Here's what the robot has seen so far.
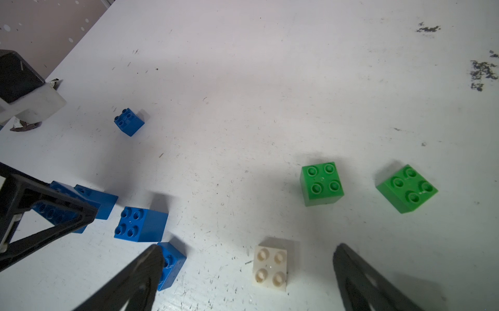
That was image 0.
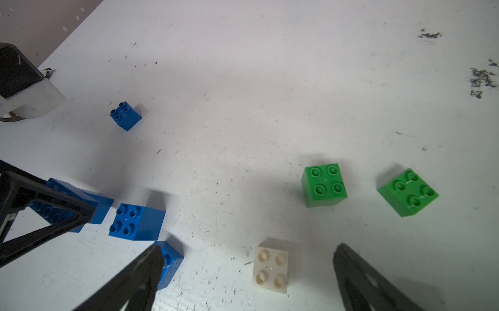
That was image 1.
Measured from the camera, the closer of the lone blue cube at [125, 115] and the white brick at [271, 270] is the white brick.
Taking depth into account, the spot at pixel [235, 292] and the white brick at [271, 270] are 4.8cm apart.
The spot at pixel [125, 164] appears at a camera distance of 26.1cm.
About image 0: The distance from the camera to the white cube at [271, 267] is 16.4cm.
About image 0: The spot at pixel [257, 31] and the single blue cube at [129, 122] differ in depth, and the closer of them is the single blue cube at [129, 122].
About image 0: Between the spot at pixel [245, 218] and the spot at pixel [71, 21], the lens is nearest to the spot at pixel [245, 218].
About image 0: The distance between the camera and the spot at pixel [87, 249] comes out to 23.2cm.
